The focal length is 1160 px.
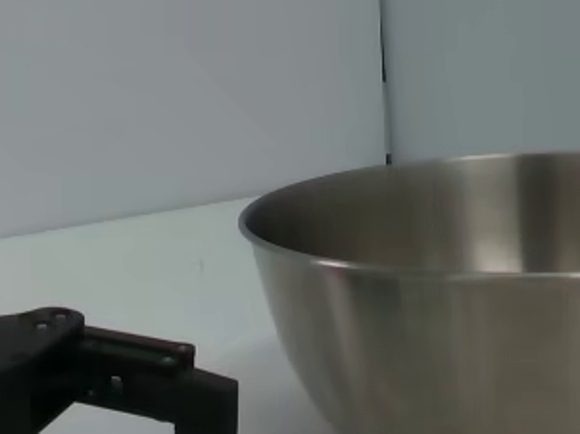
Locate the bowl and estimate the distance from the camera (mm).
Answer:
(561, 319), 332 mm

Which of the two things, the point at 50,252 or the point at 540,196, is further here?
the point at 50,252

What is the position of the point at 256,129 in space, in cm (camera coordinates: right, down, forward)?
(-2.7, -7.1, 93.4)

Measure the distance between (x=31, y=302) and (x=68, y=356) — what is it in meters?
0.34

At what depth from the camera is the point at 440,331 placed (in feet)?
1.14

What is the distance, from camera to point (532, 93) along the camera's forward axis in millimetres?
843

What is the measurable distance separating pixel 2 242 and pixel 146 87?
0.16 meters

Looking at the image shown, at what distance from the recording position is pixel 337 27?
958mm

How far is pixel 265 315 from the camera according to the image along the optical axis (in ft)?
2.05

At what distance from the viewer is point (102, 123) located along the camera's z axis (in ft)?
2.85

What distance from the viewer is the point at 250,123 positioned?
36.66 inches

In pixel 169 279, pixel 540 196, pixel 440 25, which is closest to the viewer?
pixel 540 196

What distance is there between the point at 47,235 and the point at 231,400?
522 mm

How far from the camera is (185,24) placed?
2.913 feet

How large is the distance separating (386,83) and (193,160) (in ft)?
0.64

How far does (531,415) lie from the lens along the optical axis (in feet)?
1.15

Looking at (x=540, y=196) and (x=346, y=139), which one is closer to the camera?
(x=540, y=196)

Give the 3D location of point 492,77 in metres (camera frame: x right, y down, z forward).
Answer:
(0.154, -0.106, 0.878)
